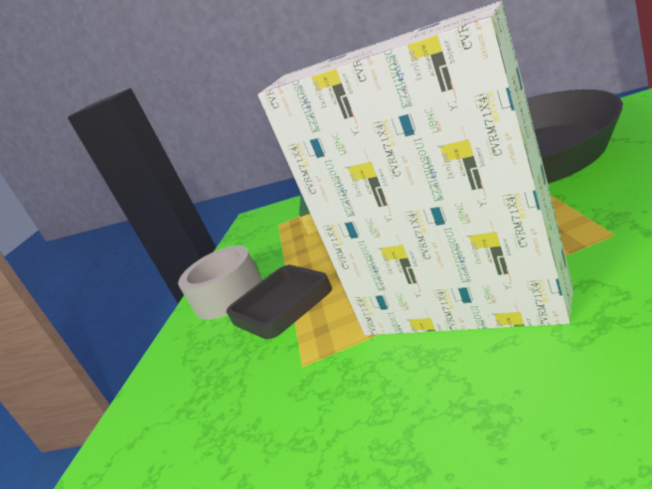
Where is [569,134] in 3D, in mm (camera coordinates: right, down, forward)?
(334, -151, 799)

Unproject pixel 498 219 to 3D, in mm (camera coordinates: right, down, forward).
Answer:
(135, -20, 454)

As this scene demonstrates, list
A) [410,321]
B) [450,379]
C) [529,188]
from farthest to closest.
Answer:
[410,321] → [450,379] → [529,188]

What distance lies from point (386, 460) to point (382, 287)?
0.16 meters

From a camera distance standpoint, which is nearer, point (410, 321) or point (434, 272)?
point (434, 272)

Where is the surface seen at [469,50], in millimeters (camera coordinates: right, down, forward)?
(98, -132, 394)

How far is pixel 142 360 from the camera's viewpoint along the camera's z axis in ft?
2.35

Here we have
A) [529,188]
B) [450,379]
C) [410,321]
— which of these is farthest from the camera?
[410,321]

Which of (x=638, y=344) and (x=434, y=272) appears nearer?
(x=638, y=344)

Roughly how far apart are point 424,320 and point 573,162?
11.85 inches

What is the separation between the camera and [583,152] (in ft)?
2.23

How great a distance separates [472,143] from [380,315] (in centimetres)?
20.0

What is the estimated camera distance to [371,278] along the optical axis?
0.54 metres

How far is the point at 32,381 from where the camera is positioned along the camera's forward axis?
2.10 m

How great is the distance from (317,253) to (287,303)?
0.12m

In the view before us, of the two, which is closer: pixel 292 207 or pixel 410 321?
pixel 410 321

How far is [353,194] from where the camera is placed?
493mm

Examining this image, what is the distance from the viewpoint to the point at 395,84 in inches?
16.82

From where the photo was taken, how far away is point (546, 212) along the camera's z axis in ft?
1.50

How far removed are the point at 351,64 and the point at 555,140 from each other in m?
0.47

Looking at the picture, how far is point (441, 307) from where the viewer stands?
52.4 centimetres

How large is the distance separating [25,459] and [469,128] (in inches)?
97.85

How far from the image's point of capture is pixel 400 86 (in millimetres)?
427
